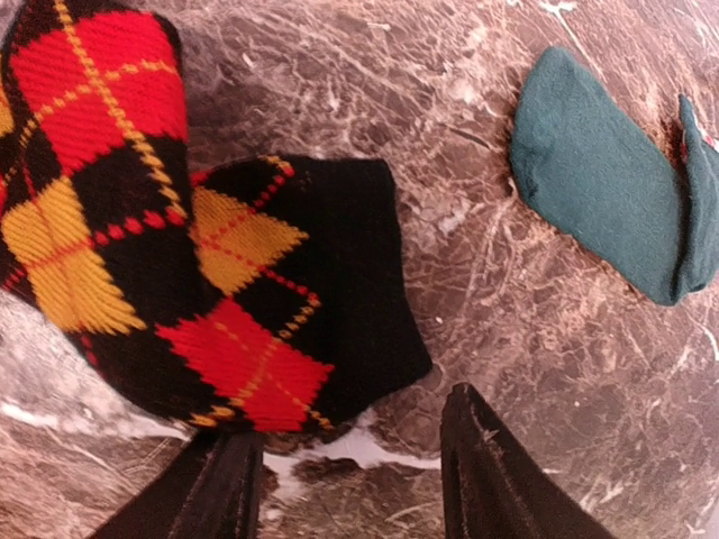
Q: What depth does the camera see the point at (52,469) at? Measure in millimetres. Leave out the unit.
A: 92
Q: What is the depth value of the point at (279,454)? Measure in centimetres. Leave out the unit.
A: 11
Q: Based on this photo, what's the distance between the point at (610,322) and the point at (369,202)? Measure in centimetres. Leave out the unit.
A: 13
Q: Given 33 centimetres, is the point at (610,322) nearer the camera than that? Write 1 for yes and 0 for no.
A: 1
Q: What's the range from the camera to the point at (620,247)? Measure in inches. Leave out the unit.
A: 6
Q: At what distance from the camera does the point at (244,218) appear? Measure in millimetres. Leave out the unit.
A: 101
